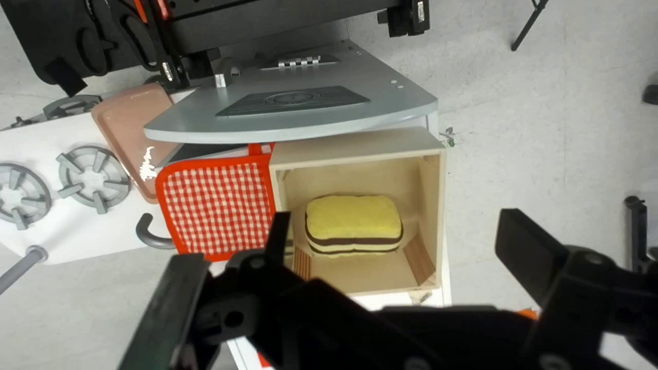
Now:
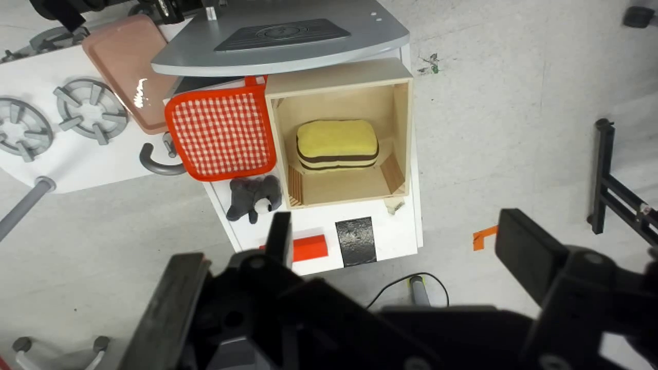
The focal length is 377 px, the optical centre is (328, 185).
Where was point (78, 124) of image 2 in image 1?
[78, 191]
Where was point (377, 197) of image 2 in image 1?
[401, 289]
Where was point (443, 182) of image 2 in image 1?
[463, 260]
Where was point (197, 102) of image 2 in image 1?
[193, 171]
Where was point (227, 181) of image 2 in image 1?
[222, 263]
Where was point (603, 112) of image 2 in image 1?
[632, 189]
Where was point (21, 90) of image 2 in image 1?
[25, 156]
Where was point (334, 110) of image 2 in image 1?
[350, 184]
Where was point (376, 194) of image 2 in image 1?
[400, 286]
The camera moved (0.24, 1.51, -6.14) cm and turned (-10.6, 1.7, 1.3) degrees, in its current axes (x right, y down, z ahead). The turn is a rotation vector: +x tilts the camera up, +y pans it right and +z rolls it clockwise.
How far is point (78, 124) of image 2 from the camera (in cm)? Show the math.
Match in image 1: (78, 191)
Lens distortion: small
Without the rotation = (78, 191) rotated by (10.6, -1.7, -1.3) degrees = (58, 126)
Disparity in x = 58 - 78 = -20 px
Pixels from centre = 58 - 328 = -270 px
Depth = (focal length * move right - pixels from centre * move ahead) / disparity = (377 * 0.24 - (-270) * (-6.14)) / (-20) = (90.48 - 1657.8) / (-20) = -1567.32 / (-20) = 78.4 cm
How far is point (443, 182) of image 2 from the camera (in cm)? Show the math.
Match in image 1: (463, 260)
Lens distortion: small
Without the rotation = (463, 260) rotated by (10.6, -1.7, -1.3) degrees = (449, 186)
Disparity in x = 449 - 443 = 6 px, too small to triangulate
Depth by eye ≈ 149.9 cm
